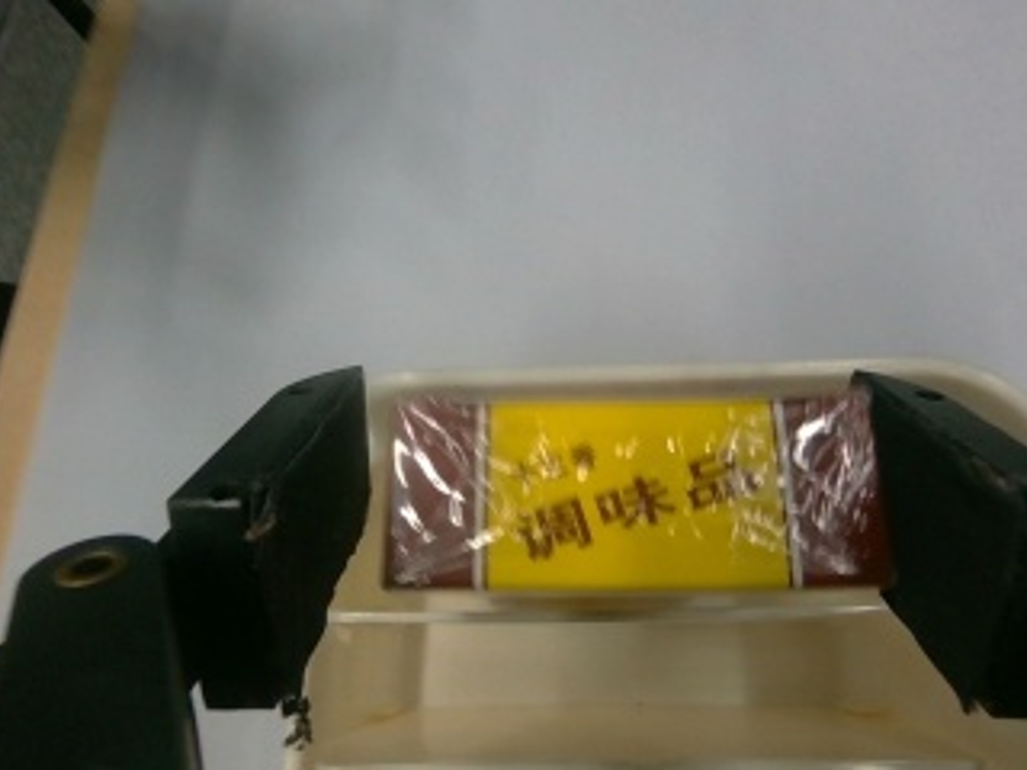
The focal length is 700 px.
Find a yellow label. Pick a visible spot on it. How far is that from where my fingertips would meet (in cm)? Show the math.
Where the fingertips would meet: at (586, 425), depth ≈ 11.2 cm
Yellow label: at (633, 495), depth ≈ 8.2 cm
Ahead = object depth - fingertip depth = 8.2 - 11.2 = -3.0 cm
Right of the fingertips ≈ 0.3 cm
Down from the fingertips ≈ 0.7 cm
Total distance = √(ahead² + right² + down²) = √((-3.0)² + 0.3² + 0.7²) = 3.1 cm
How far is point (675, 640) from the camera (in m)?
0.197
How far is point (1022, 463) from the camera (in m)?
0.068
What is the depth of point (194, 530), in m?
0.067
